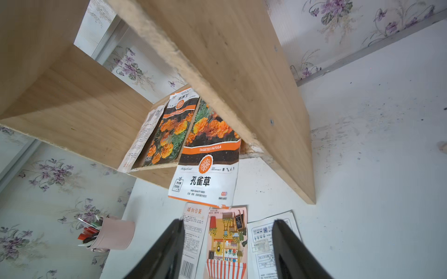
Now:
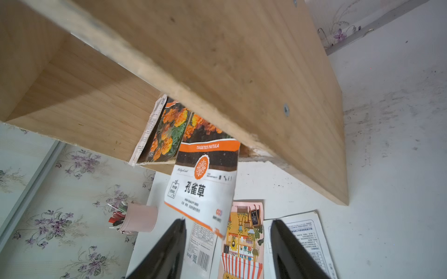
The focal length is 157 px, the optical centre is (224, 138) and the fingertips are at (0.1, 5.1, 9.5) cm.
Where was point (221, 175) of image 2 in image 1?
[224, 167]
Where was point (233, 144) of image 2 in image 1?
[234, 145]
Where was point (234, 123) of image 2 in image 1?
[243, 124]
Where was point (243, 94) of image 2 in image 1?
[248, 108]
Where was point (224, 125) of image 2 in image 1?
[236, 125]
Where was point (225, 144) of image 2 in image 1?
[226, 145]
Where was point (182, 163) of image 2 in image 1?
[185, 163]
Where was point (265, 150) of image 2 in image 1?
[259, 147]
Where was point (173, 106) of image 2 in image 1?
[171, 117]
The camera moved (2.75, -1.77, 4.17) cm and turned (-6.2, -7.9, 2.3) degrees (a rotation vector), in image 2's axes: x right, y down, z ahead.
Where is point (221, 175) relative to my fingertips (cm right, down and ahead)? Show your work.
Match in image 1: (224, 167)
Lens distortion: small
With the camera's turn undone = (224, 167) rotated by (6.2, 7.9, -2.3) degrees = (246, 149)
Disparity in y = 149 - 175 = -26 px
Pixels from centre = 149 - 138 = 11 px
Depth = (focal length * move down - pixels from centre * move ahead) / disparity = (157 * (-1.77) - 11 * 4.17) / (-26) = (-277.89 - 45.87) / (-26) = -323.76 / (-26) = 12.5 cm
Right of the camera ≈ -0.2 cm
Down from the camera ≈ 2.7 cm
Offset = (right, down, depth) - fingertips = (-0.2, 2.7, 12.5) - (0.1, 5.1, 9.5) = (-0.3, -2.4, 3.0) cm
Between the fingers? no
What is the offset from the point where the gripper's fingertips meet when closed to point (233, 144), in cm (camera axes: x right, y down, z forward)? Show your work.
Match in image 1: (234, 145)
Lens distortion: small
With the camera's turn undone = (234, 145) rotated by (6.2, 7.9, -2.3) degrees = (256, 127)
Disparity in x = 256 - 233 = 23 px
Pixels from centre = 256 - 224 = 32 px
Depth = (focal length * move right - pixels from centre * move ahead) / disparity = (157 * 2.75 - 32 * 4.17) / 23 = (431.75 - 133.44) / 23 = 298.31 / 23 = 13.0 cm
Right of the camera = (x - centre x) * depth / focal length = (233 - 224) * 13.0 / 157 = 0.7 cm
Down from the camera = (y - centre y) * depth / focal length = (144 - 138) * 13.0 / 157 = 0.5 cm
Offset = (right, down, depth) - fingertips = (0.7, 0.5, 13.0) - (0.1, 5.1, 9.5) = (0.6, -4.6, 3.5) cm
Between the fingers? no
